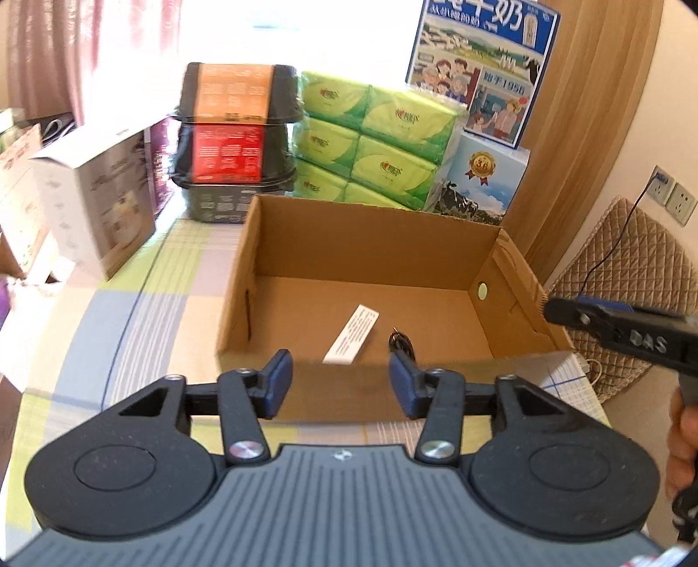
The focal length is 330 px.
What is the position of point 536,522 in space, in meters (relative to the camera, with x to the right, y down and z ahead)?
(0.032, 0.041, 0.035)

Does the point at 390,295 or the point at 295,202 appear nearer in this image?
the point at 295,202

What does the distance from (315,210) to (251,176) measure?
144 millimetres

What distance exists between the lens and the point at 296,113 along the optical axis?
1.394 ft

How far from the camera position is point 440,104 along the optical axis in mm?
378

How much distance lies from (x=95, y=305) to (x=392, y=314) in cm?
41.1

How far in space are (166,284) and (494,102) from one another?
1.916 feet

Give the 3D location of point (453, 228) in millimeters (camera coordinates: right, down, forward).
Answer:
(146, -64, 408)

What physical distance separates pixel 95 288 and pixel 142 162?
7.50 inches

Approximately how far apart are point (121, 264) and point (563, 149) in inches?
37.79

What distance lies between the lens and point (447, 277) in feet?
1.55

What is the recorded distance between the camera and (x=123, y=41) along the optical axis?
2.685 feet

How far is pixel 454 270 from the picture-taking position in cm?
46.2

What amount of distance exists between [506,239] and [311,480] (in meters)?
0.43

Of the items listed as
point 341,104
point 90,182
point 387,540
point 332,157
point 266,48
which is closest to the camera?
point 387,540

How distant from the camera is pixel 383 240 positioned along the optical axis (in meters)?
0.42

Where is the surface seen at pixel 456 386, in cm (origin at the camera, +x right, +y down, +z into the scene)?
(3.4, 3.2, 8.7)

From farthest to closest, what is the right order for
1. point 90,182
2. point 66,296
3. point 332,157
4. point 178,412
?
point 332,157 → point 66,296 → point 90,182 → point 178,412

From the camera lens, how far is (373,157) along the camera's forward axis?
1.541 feet

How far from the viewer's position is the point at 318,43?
123.6cm

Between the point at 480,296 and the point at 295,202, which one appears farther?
the point at 480,296

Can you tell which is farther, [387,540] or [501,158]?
[501,158]

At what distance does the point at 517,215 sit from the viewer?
76.3 cm
